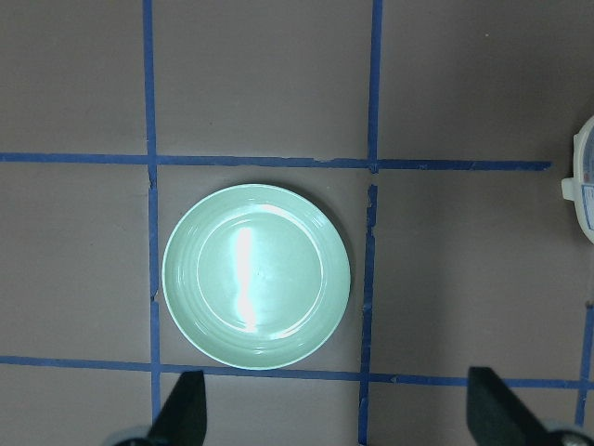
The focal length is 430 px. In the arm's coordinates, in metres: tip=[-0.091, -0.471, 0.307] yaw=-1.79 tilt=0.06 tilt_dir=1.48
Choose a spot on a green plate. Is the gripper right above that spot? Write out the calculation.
Green plate: pixel (256, 275)
Going straight down, the gripper lands at: (327, 244)
Offset right in the picture ≈ -0.080 m
Offset up in the picture ≈ -0.035 m
Picture right, in the arm's axes = (cos(yaw), sin(yaw)) = (cos(-1.79), sin(-1.79)) = (-0.217, -0.976)
Picture up, in the arm's axes = (-sin(yaw), cos(yaw)) = (0.976, -0.217)
Move = offset right × picture right + offset up × picture up = -0.080 × (-0.217, -0.976) + (-0.035) × (0.976, -0.217) = (-0.017, 0.086) m
New position = tip + move = (-0.091, -0.471) + (-0.017, 0.086) = (-0.108, -0.385) m
Length of the move = √((-0.017)² + 0.086²) = 0.088 m
Lined up (within 0.02 m)? 0.088 ≥ 0.02, so no
